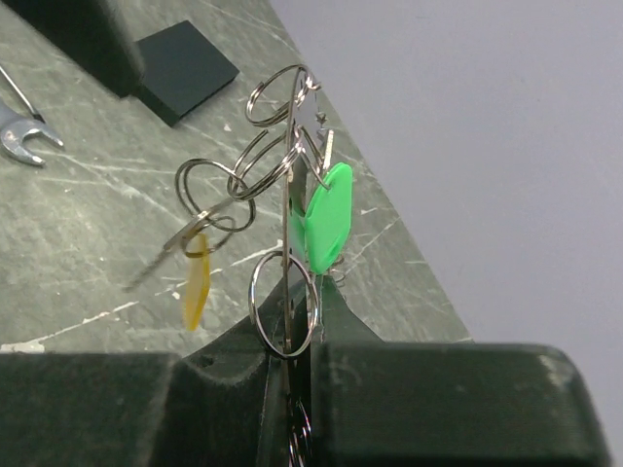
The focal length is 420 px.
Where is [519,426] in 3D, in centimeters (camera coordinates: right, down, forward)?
(1.5, 1.4, 2.9)

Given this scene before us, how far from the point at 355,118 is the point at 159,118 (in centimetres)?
37.4

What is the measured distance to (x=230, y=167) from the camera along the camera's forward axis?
0.550 metres

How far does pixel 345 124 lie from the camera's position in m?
0.782

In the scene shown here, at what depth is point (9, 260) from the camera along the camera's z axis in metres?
0.349

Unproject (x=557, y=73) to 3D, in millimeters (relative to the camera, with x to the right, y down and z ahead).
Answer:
(331, -216, 552)

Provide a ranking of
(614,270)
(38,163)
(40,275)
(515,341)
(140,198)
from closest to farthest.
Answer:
1. (40,275)
2. (38,163)
3. (140,198)
4. (614,270)
5. (515,341)

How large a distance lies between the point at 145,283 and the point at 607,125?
588 mm

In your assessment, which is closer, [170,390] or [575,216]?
[170,390]

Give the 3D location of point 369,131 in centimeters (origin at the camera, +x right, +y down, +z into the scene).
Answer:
(10.5, -18.3, 75.7)

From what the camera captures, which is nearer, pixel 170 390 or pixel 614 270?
pixel 170 390

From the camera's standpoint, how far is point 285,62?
2.465ft

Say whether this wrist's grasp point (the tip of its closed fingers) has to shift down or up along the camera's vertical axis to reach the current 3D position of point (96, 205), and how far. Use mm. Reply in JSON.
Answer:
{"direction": "up", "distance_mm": 45}

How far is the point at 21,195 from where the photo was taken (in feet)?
1.242

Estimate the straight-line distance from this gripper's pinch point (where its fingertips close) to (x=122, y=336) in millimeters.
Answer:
290

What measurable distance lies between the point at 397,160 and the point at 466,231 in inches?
6.68

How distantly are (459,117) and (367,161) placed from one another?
0.606ft

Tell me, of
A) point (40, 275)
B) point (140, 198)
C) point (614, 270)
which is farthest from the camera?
point (614, 270)

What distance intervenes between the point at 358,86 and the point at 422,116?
13.7cm

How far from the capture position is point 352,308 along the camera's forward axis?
1.872 ft

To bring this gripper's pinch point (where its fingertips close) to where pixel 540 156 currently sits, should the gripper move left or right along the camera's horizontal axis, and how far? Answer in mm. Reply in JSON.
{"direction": "right", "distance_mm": 329}

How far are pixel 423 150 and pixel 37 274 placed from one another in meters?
0.567

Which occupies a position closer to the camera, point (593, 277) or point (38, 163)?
point (38, 163)

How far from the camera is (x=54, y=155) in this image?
16.26 inches

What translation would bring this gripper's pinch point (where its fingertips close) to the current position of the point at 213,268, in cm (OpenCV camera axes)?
(-10.6, 2.0, 31.6)

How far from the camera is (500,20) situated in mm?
581

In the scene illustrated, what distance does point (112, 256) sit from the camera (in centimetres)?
40.3
